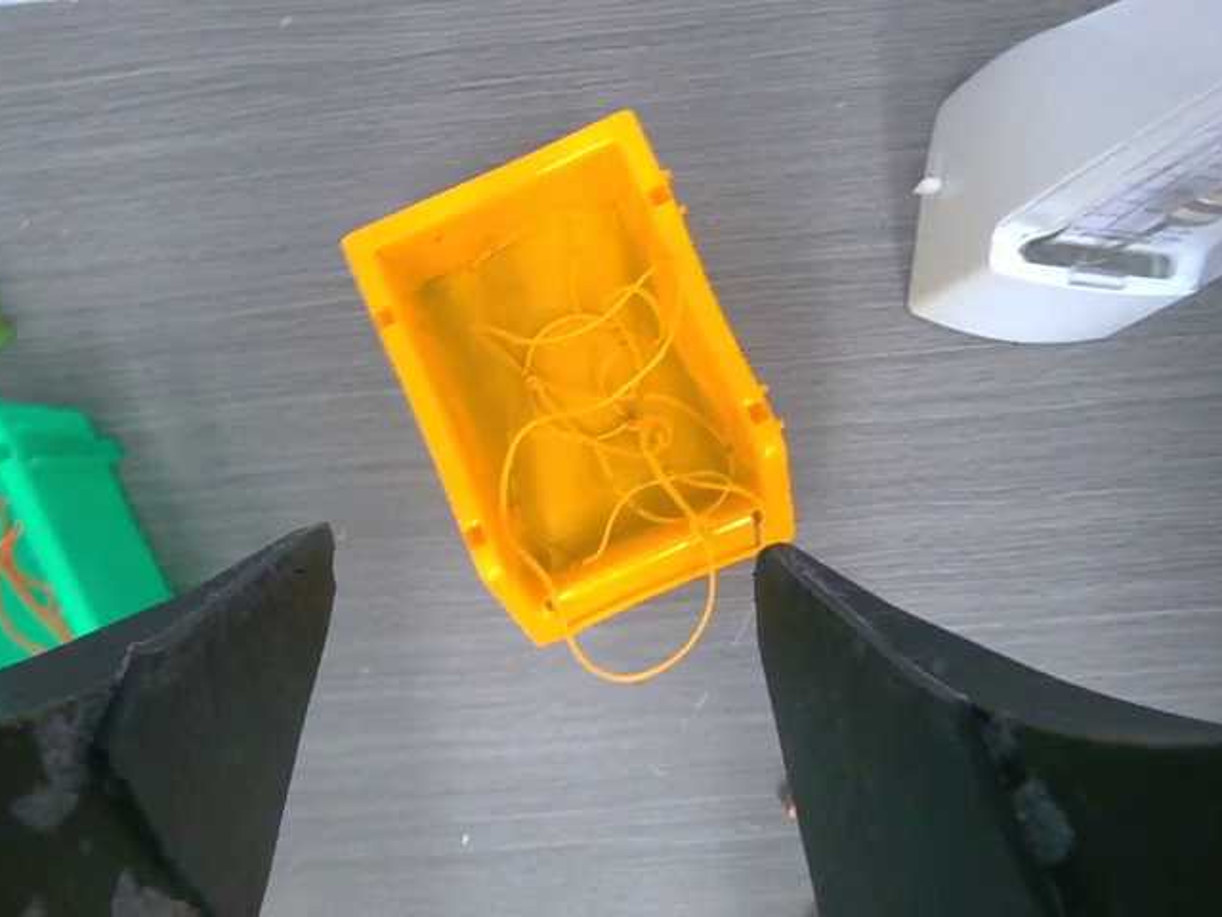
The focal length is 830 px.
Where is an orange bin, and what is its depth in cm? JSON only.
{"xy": [600, 425], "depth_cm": 38.2}
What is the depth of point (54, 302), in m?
0.394
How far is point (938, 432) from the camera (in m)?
0.378
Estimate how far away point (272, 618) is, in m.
0.120
